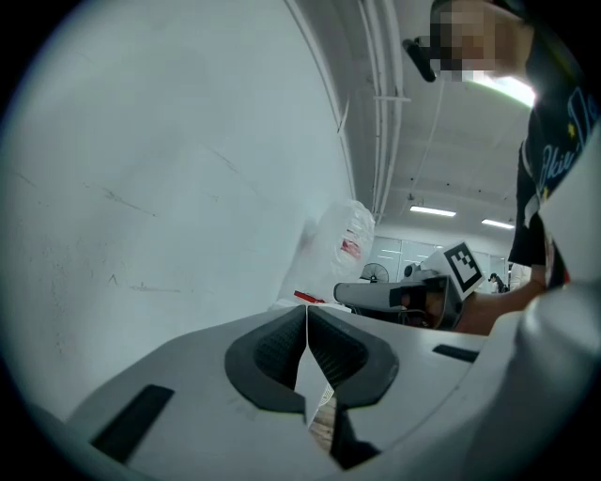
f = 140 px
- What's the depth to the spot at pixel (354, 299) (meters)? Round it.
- 0.14 meters
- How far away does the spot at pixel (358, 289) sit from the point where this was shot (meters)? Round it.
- 0.15 meters
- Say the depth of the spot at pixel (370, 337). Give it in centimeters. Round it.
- 6 centimeters
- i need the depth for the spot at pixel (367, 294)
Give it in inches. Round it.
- 5 inches
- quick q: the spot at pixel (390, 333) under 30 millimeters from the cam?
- Nope
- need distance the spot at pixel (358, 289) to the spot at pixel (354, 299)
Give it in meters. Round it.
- 0.01 meters
